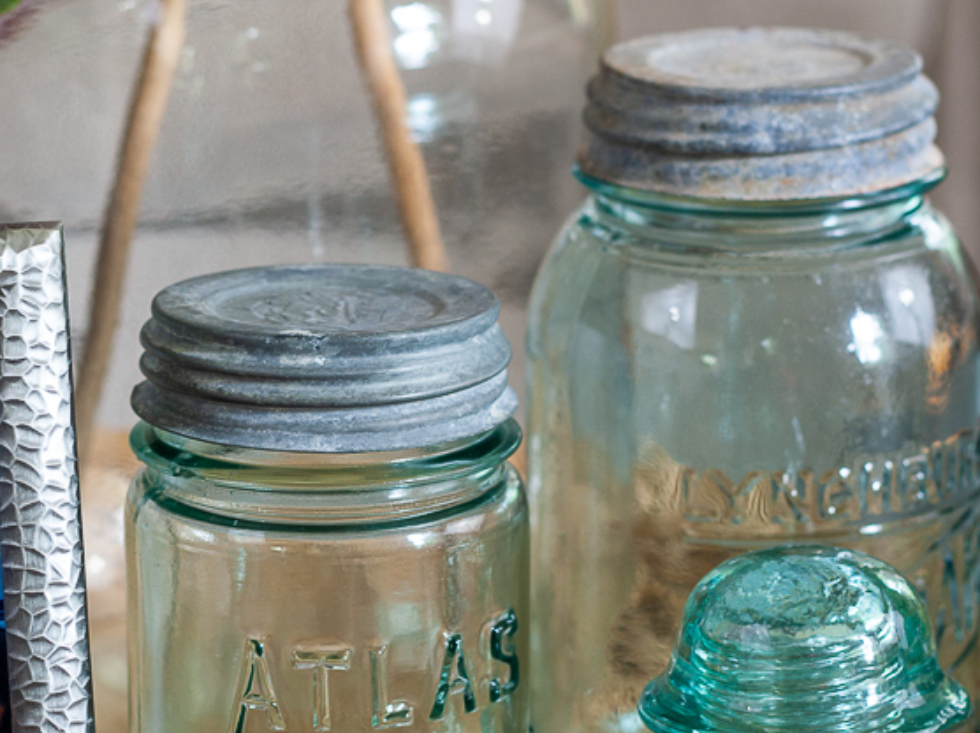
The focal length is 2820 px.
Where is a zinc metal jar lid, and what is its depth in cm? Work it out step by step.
Pixel: (326, 361)
Edges: (139, 361), (509, 361)
Size in pixels = 509 - 139 = 370 px
Actual size ≈ 7.0 cm
Depth = focal length * actual size / size in pixels = 2820 * 7.0 / 370 = 53.4 cm
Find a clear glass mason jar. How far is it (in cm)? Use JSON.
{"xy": [741, 382], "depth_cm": 61.5}
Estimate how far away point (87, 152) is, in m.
0.712
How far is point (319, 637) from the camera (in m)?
0.568
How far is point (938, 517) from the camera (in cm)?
63.2
